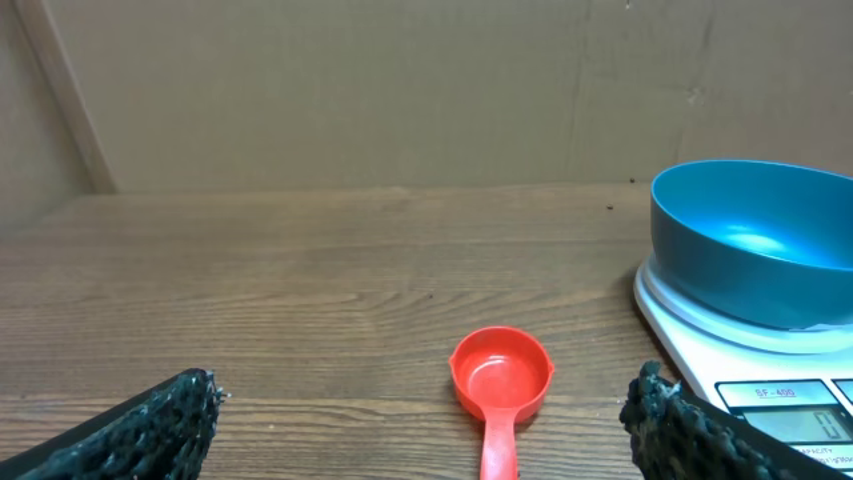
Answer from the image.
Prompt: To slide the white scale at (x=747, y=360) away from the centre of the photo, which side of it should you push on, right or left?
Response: left

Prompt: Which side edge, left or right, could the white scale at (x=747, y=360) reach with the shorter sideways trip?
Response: right

